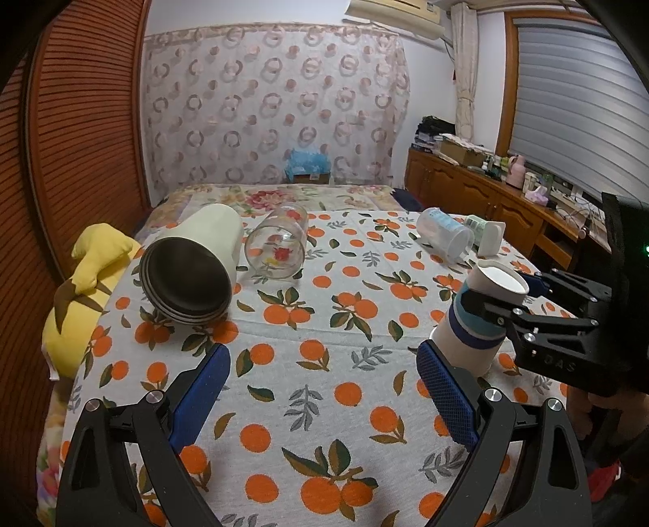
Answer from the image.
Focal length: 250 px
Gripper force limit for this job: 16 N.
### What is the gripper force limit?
16 N

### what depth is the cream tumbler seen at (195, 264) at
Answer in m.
0.248 meters or so.

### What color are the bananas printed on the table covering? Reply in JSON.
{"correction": "The printed fruits are not bananas; they are round and orange.", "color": "orange"}

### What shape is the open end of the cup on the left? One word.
Round

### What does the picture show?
Several cups lie or stand on a cloth printed with orange fruit and leaves, with black gripper jaws in front, a yellow plush toy on the left and a patterned curtain behind.

